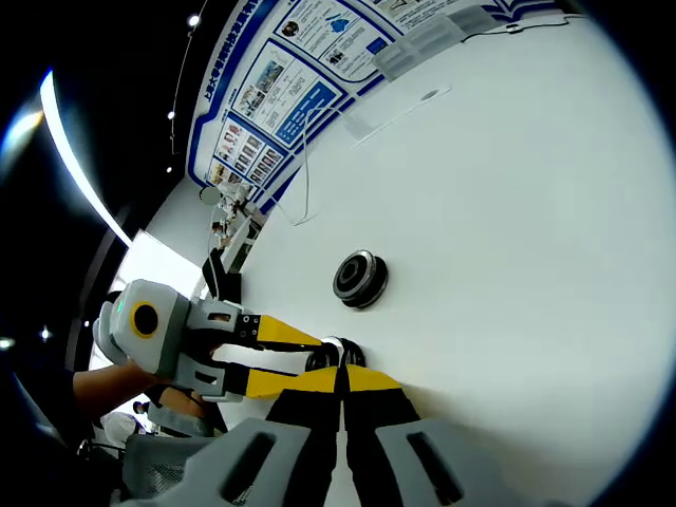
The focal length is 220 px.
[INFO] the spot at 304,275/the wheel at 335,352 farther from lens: spot at 304,275
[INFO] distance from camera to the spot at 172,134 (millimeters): 2251
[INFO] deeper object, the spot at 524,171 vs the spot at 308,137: spot at 308,137
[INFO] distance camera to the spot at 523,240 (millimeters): 91
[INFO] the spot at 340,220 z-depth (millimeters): 285
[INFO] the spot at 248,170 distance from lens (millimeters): 2945
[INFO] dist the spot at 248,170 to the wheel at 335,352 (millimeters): 3449
